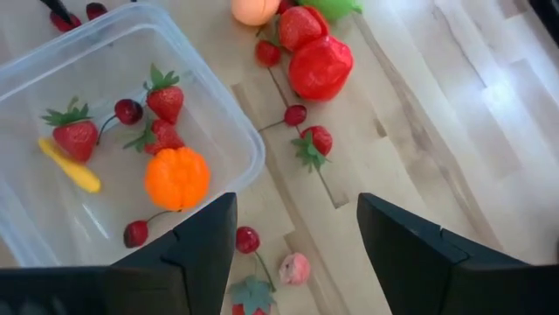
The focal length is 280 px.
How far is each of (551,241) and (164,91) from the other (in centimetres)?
42.1

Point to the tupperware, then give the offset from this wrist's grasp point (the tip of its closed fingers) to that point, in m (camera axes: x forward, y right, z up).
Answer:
(194, 105), offset (0.171, -0.093, 0.069)

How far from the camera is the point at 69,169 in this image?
0.782 feet

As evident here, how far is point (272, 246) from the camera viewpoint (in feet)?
0.858

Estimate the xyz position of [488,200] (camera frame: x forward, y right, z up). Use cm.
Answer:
(30.1, 22.5, -4.7)

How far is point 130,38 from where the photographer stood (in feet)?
0.940

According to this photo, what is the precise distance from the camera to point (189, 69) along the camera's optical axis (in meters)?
0.288

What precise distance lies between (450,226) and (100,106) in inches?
14.36

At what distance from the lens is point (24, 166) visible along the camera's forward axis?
0.248 m

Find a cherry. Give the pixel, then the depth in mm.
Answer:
(247, 238), 241 mm

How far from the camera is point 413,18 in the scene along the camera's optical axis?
1.112 feet

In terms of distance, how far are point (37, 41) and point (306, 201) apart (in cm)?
30.2

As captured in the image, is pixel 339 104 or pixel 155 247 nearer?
pixel 155 247

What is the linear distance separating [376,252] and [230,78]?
0.242 m

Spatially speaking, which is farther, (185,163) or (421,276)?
(185,163)

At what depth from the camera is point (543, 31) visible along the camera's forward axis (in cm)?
36.2

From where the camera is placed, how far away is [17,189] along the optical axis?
0.798 ft

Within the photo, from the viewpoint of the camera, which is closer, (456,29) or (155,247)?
(155,247)

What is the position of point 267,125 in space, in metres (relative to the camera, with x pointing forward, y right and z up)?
(0.286, -0.010, 0.031)
